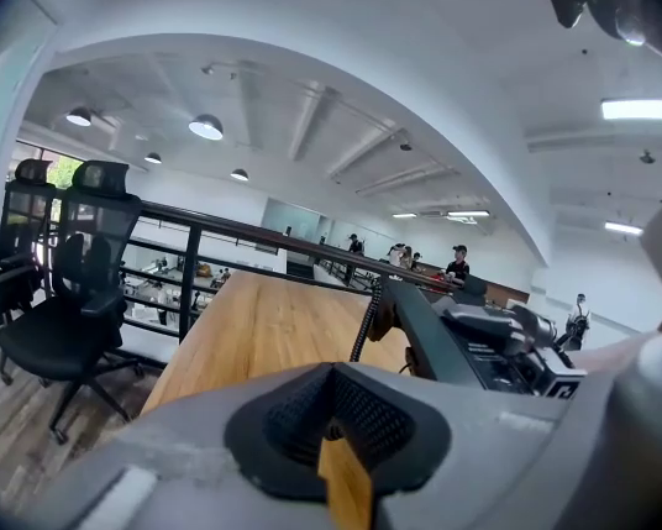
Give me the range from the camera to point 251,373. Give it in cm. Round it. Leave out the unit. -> 30
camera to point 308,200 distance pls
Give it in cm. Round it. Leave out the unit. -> 553
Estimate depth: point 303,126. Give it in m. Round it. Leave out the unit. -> 3.55
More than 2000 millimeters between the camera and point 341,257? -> No.
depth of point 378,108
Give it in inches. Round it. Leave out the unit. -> 46
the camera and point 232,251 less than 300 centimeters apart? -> No.
